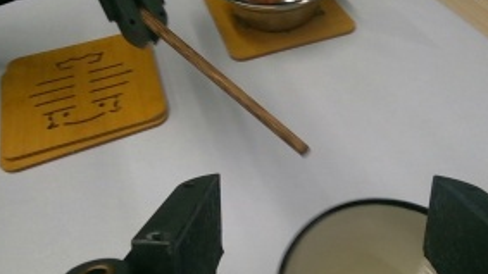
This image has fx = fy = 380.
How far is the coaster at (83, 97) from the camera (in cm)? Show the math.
Real size ≈ 14.3 cm
Edge pixels: (0, 117), (159, 78)
Size in pixels = √((159 − 0)² + (117 − 78)²) = 164 px
Depth = focal length × real size / size in pixels = 380 × 14.3 / 164 = 33.1 cm
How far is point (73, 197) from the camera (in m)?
0.29
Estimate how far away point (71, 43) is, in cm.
40.1
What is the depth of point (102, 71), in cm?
36.3
